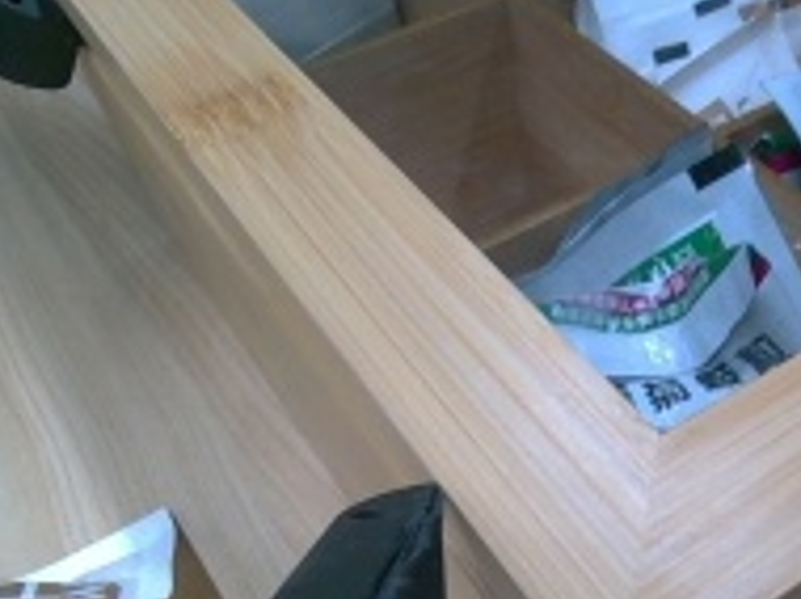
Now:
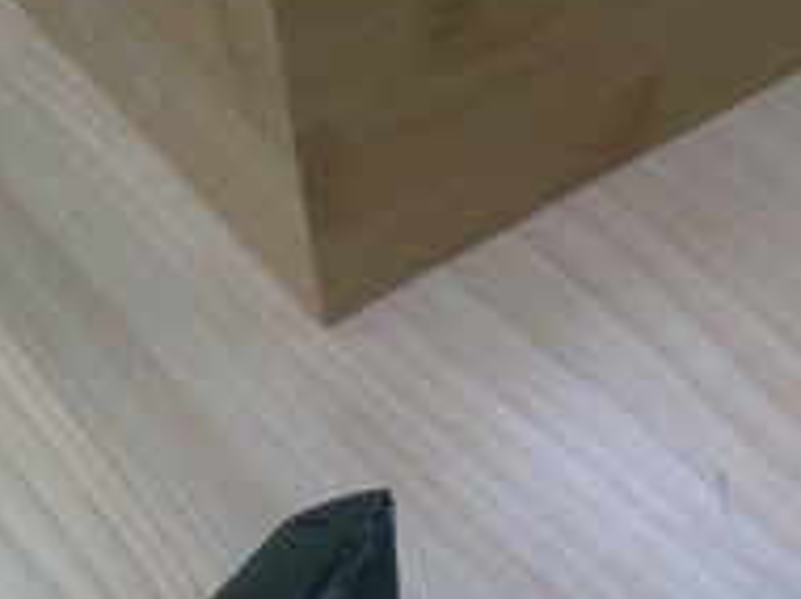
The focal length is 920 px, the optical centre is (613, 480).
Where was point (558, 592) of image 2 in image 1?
out of view
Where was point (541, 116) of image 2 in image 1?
out of view
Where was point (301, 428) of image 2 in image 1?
out of view
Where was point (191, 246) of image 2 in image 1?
out of view
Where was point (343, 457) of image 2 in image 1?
out of view
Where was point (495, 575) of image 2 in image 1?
out of view
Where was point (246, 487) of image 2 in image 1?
out of view
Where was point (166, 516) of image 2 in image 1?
out of view
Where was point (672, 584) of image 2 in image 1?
out of view
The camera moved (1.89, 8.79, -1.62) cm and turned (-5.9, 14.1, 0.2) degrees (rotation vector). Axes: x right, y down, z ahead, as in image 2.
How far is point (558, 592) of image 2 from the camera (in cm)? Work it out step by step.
In image 1: out of view, so can't triangulate
Depth by eye ≈ 16.1 cm
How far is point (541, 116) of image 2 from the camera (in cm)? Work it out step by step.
In image 1: out of view, so can't triangulate
Depth by eye ≈ 18.2 cm
